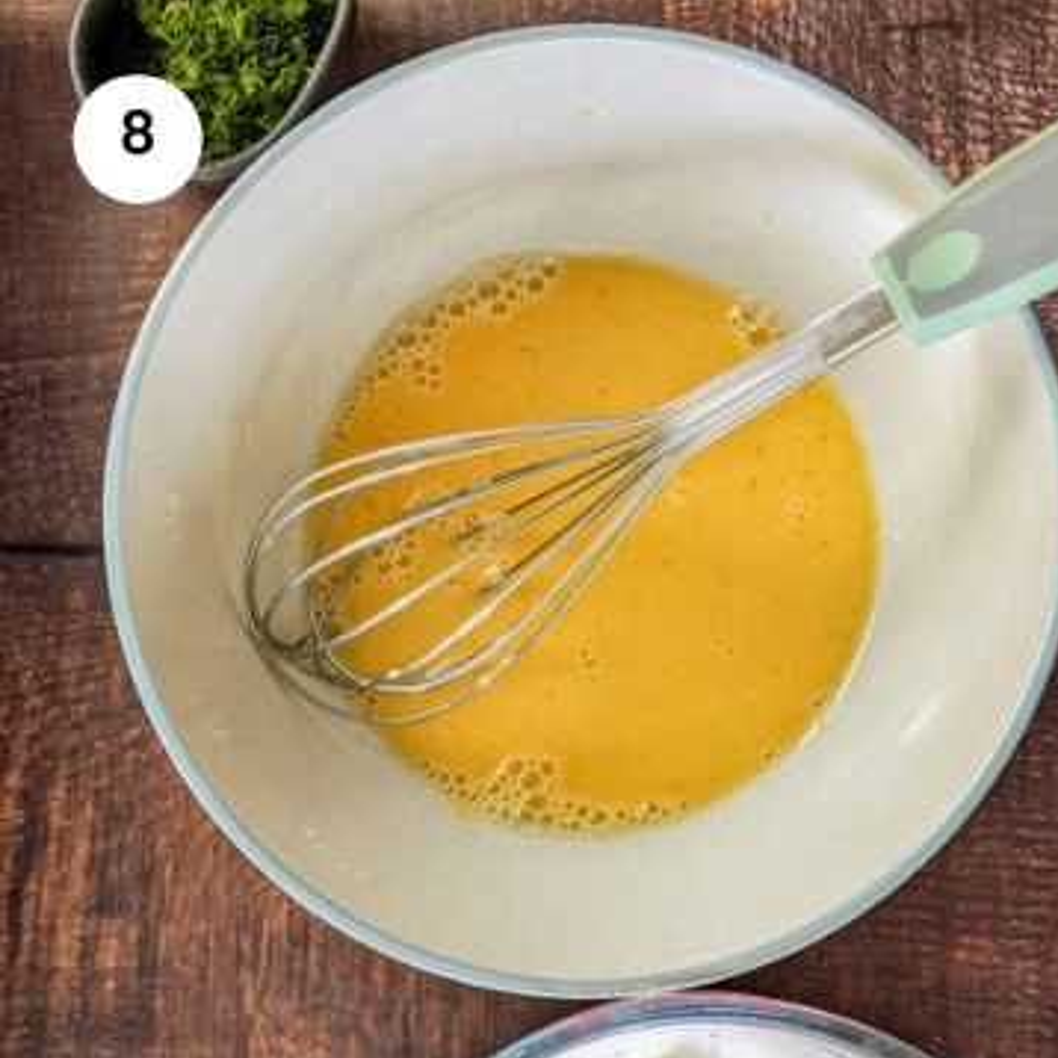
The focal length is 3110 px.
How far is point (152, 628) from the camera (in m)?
0.668
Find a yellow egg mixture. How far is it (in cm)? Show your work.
Location: (666, 592)
Edges: (530, 255), (695, 805)
Apparent span = √((695 − 530)² + (805 − 255)²) = 574 px
Physical span ≈ 13.3 cm
Distance from the camera = focal length × physical span ÷ apparent span = 3110 × 13.3 ÷ 574 = 72.1 cm
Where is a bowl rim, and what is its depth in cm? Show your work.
Location: (246, 831)
Edges: (308, 122), (814, 938)
Apparent span = √((814 − 308)² + (938 − 122)²) = 960 px
Physical span ≈ 20.6 cm
Distance from the camera = focal length × physical span ÷ apparent span = 3110 × 20.6 ÷ 960 = 66.7 cm
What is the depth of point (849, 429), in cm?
72.5
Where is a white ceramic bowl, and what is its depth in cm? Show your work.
Location: (648, 196)
Edges: (347, 99), (834, 923)
Apparent span = √((834 − 347)² + (923 − 99)²) = 957 px
Physical span ≈ 21.4 cm
Distance from the camera = focal length × physical span ÷ apparent span = 3110 × 21.4 ÷ 957 = 69.5 cm
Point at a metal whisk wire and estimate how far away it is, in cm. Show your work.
Location: (497, 524)
Edges: (267, 660), (893, 317)
Apparent span = √((893 − 267)² + (660 − 317)²) = 714 px
Physical span ≈ 16.4 cm
Distance from the camera = focal length × physical span ÷ apparent span = 3110 × 16.4 ÷ 714 = 71.4 cm
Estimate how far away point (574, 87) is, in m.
0.681
